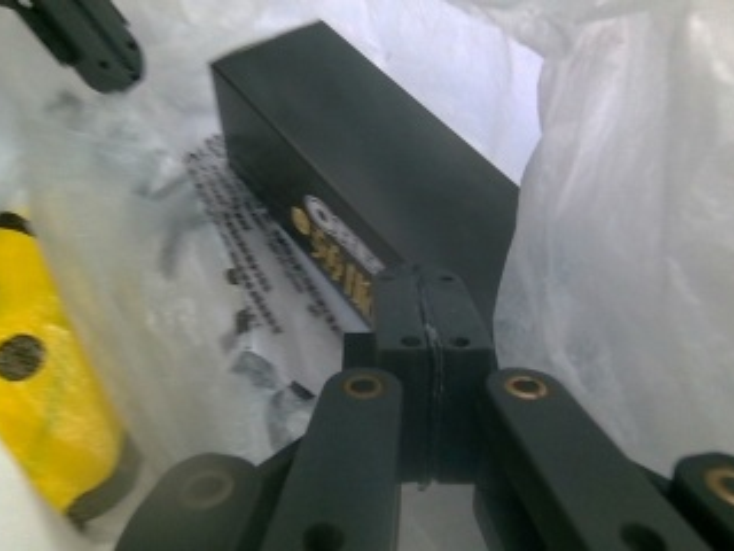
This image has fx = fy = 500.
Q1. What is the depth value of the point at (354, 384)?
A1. around 7.1 cm

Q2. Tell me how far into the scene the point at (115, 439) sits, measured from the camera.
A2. around 14.6 cm

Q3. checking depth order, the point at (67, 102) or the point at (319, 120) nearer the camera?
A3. the point at (319, 120)

